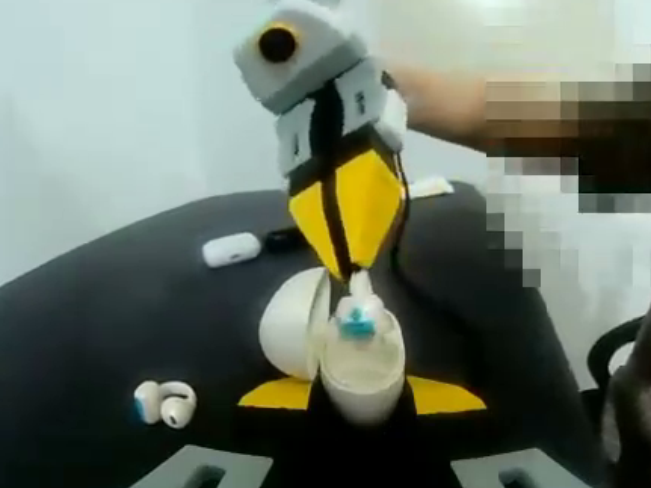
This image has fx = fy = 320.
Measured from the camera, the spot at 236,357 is 0.159 metres away.
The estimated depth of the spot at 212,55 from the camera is 0.683 metres.
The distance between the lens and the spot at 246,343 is 0.170 metres.
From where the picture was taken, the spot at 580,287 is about 0.572 metres away.
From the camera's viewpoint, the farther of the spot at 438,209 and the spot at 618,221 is the spot at 618,221.
